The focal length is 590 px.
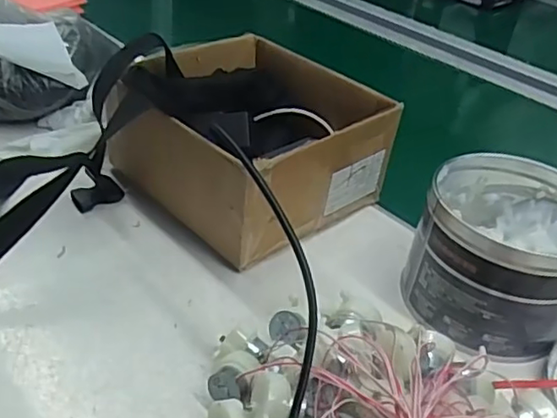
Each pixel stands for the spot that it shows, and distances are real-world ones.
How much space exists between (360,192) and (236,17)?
109.9 cm

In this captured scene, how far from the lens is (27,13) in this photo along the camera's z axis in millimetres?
645

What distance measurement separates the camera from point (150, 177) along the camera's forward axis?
545 mm

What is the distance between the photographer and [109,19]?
1525 millimetres

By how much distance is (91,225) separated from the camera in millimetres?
517

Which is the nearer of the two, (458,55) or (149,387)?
(149,387)

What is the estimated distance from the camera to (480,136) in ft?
4.30

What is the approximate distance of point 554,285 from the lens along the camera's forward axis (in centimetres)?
42.4

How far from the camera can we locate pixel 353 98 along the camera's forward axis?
0.56m

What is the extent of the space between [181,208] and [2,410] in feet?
0.71

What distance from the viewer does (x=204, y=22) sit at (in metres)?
1.54

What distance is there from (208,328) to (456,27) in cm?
99.4

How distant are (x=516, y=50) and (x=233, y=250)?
4.523ft

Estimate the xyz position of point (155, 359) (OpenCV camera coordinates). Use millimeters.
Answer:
(-86, 105, 411)

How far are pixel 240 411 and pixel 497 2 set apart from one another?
1.09 m

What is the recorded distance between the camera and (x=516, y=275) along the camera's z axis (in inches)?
16.58

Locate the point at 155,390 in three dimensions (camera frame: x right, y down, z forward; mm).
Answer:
(-82, 120, 391)

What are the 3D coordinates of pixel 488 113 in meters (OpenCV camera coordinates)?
(0.448, -0.203, 1.292)

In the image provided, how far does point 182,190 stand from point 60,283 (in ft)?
0.41

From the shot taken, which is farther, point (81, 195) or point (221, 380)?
point (81, 195)

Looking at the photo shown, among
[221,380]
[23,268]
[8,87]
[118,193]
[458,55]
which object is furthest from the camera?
[458,55]

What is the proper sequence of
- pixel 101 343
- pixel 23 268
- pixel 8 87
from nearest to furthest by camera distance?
pixel 101 343 < pixel 23 268 < pixel 8 87

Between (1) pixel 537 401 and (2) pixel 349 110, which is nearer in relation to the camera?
(1) pixel 537 401
